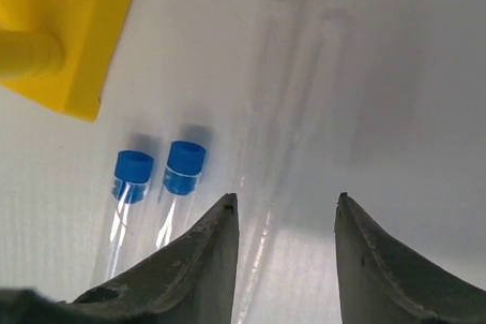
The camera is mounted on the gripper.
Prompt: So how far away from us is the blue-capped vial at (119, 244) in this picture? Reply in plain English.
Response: The blue-capped vial at (119, 244) sits about 7.1 inches away.

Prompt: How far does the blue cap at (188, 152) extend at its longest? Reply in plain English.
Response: About 0.7 inches.

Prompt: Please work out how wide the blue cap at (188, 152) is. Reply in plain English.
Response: Somewhere near 0.5 inches.

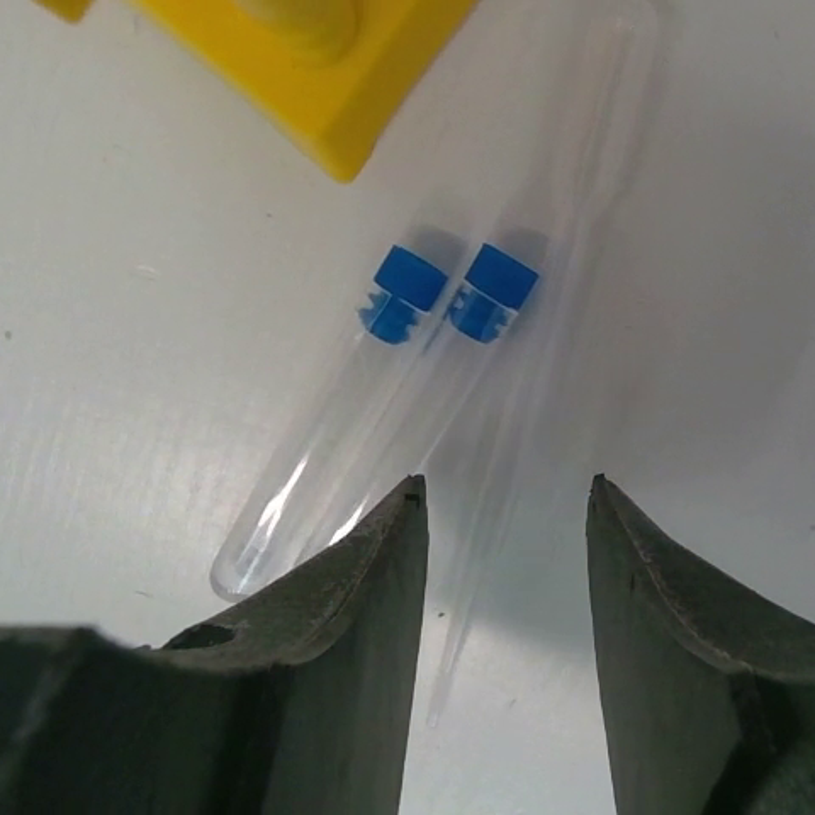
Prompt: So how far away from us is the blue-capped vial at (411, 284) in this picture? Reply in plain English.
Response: The blue-capped vial at (411, 284) sits about 5.6 inches away.

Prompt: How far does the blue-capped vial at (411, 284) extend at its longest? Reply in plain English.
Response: About 0.7 inches.

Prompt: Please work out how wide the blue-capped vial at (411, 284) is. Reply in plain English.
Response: Somewhere near 0.4 inches.

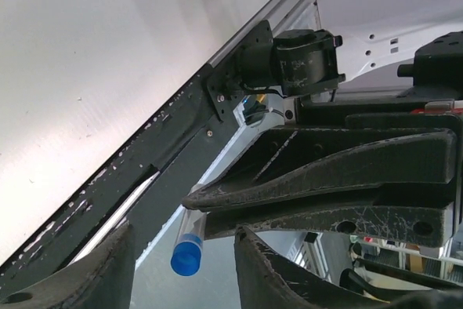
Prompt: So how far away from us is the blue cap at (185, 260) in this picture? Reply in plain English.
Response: The blue cap at (185, 260) sits about 5.6 inches away.

